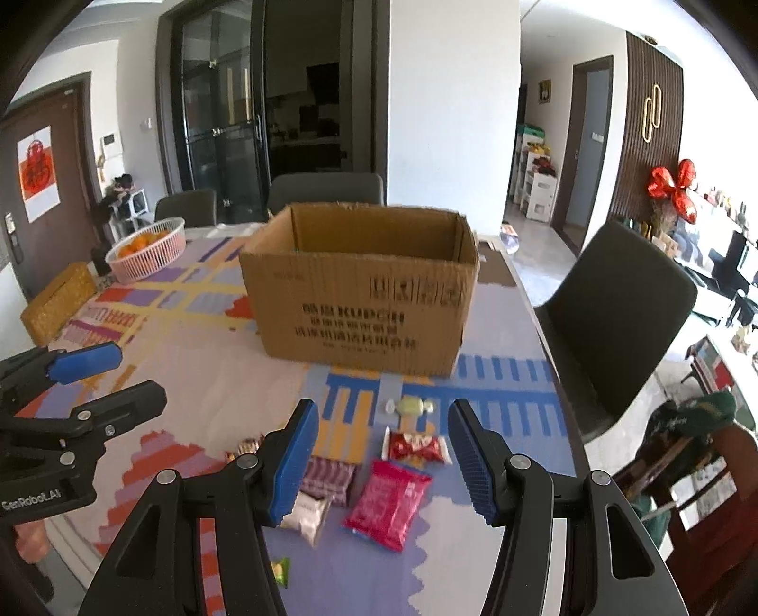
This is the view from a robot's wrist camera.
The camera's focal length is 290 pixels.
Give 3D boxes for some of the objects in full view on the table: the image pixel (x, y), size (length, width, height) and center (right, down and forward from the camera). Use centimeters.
- red wrapped candy: [389, 502]; [7.2, 5.1, 1.7]; [0.8, 16.3, 20.4] cm
- red wrapped candy: [397, 446]; [6.2, 2.9, 2.0]; [3.5, 12.9, 24.8] cm

